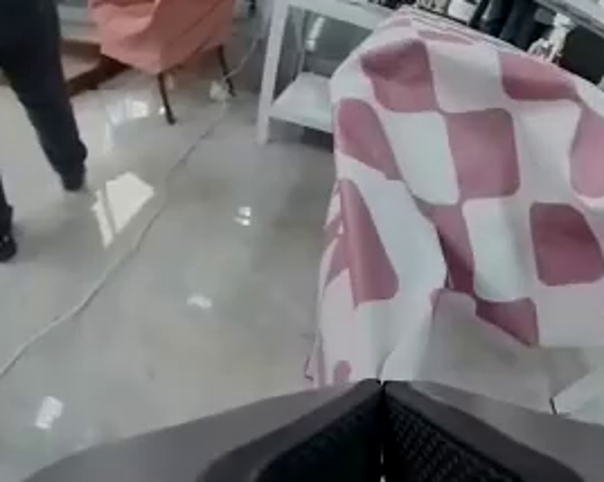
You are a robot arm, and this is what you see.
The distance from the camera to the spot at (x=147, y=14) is 148.8cm.
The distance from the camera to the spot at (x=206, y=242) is 114.3cm.
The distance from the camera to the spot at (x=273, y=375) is 86.5cm.
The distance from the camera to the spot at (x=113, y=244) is 108.6cm.
